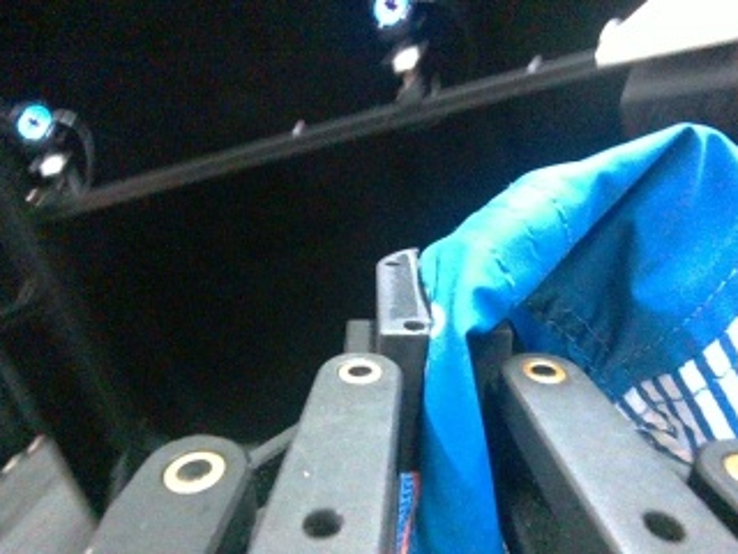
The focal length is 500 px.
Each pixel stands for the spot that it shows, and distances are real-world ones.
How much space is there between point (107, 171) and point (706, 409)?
3.827 feet

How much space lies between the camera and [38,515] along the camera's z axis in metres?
1.794

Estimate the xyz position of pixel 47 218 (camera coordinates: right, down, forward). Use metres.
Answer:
(-0.656, -0.120, 1.024)

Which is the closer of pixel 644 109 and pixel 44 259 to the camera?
pixel 644 109

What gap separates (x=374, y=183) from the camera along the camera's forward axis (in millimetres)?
1023

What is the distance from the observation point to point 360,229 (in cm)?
107.1

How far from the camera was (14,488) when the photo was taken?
2.037 m

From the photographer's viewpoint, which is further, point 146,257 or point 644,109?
point 146,257

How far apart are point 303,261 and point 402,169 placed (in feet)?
1.012

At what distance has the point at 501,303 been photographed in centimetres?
8.3

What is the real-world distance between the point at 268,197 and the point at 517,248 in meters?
1.042

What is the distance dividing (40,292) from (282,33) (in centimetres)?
80.0

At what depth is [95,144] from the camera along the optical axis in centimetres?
104.3

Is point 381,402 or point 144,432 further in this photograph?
point 144,432

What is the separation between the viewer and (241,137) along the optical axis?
990 millimetres

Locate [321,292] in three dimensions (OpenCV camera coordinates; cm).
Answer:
(-10.7, 3.4, 114.9)

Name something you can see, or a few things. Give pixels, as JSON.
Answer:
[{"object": "blue fabric", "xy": [669, 231]}]

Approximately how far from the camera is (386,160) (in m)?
0.999
